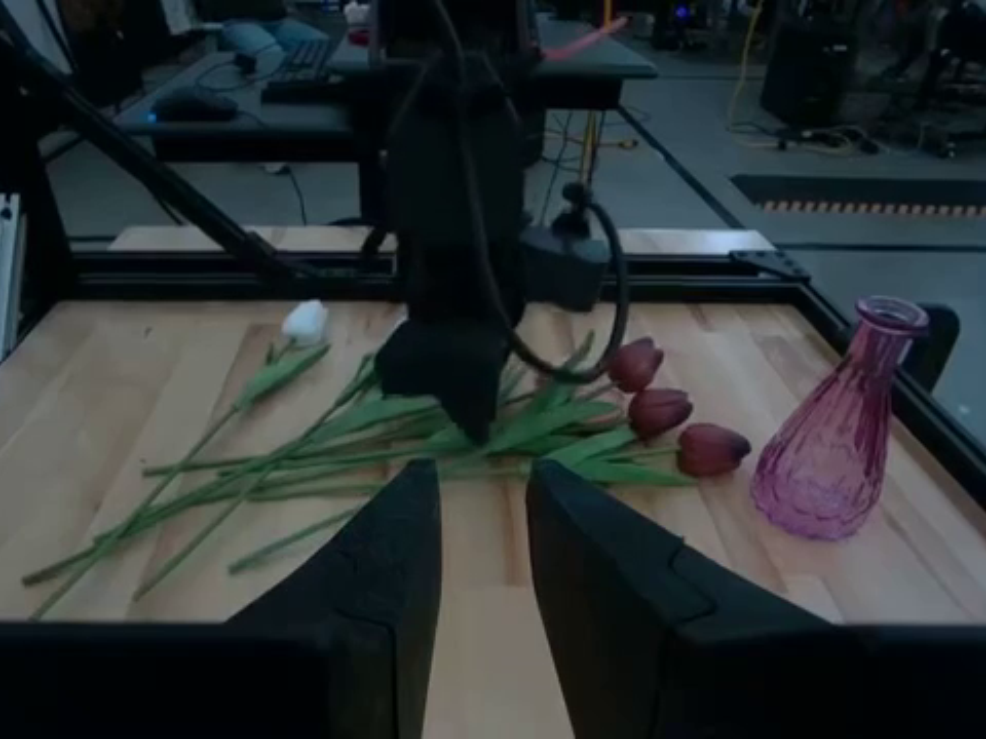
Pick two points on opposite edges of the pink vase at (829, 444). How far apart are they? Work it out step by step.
Real size: about 15.0 cm
Opposite edges: (799, 536), (879, 297)
Size in the image = sqrt((879 - 799)^2 + (536 - 297)^2) = 252 px
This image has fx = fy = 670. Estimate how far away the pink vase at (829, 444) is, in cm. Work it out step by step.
Depth = focal length * real size / size in the image = 670 * 15.0 / 252 = 39.9 cm
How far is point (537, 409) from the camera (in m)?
0.49
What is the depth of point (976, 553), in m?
0.40
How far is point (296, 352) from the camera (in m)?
0.56
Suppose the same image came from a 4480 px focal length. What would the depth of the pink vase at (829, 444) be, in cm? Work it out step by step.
Depth = focal length * real size / size in the image = 4480 * 15.0 / 252 = 266.7 cm
